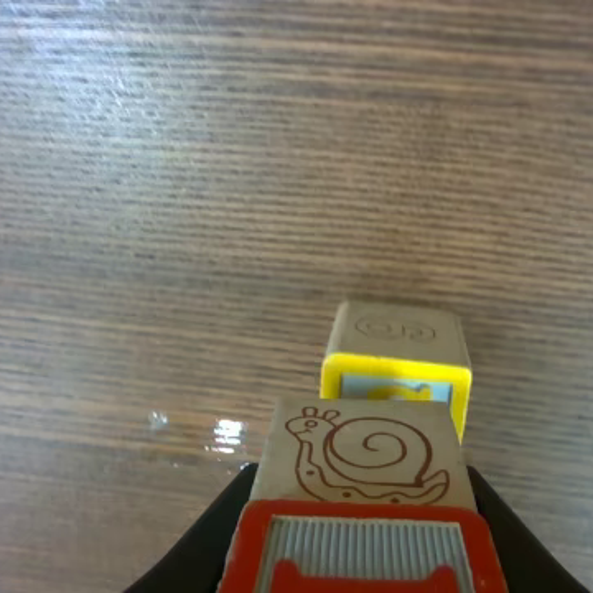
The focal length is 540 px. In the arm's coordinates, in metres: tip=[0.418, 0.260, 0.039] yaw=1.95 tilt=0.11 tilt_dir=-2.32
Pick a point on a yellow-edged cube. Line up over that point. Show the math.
Yellow-edged cube: pixel (397, 356)
Where the gripper would land: (371, 364)
Offset right in the picture ≈ 0.006 m
Offset up in the picture ≈ 0.015 m
Picture right, in the arm's axes = (cos(yaw), sin(yaw)) = (cos(1.95), sin(1.95)) = (-0.370, 0.929)
Picture up, in the arm's axes = (-sin(yaw), cos(yaw)) = (-0.929, -0.370)
Move = offset right * picture right + offset up * picture up = 0.006 * (-0.370, 0.929) + 0.015 * (-0.929, -0.370) = (-0.016, 0.000) m
New position = tip + move = (0.418, 0.260) + (-0.016, 0.000) = (0.402, 0.260) m
Length of the move = sqrt((-0.016)^2 + 0.000^2) = 0.016 m
Lined up before moving (within 0.02 m)? 0.016 < 0.02, so yes
